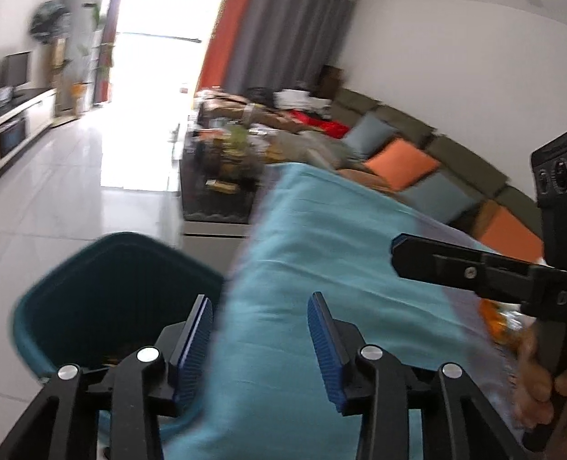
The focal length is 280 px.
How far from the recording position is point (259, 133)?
4.431 ft

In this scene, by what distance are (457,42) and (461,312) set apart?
2677 millimetres

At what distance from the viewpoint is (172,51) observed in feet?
9.386

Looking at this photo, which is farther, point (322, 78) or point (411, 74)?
point (322, 78)

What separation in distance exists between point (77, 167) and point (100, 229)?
75.5 cm

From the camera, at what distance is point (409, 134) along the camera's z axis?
6.633ft

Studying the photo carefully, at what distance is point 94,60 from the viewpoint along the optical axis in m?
2.140

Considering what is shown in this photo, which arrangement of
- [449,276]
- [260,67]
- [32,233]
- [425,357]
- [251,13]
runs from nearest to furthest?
[449,276] < [425,357] < [32,233] < [251,13] < [260,67]

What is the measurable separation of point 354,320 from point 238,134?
3.535 feet

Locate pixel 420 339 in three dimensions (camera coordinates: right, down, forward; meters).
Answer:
(0.118, 0.092, 0.203)

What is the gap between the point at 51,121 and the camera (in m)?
1.767

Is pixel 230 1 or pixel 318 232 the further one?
pixel 230 1

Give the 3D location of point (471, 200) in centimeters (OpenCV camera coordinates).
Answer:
(118.1, -17.6, 144.7)

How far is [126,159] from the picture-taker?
1.788m

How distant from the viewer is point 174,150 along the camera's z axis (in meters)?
2.153

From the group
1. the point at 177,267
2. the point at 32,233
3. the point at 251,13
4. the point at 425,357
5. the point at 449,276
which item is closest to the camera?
the point at 449,276

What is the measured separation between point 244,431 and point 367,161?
86.53 inches

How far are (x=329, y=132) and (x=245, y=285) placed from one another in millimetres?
2502

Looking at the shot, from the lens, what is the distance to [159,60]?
2871 millimetres

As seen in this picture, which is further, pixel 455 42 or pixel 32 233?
pixel 455 42

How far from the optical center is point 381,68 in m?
2.635

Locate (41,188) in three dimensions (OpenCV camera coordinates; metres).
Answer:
(-1.425, -0.247, 1.175)

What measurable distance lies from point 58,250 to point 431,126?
9.030ft
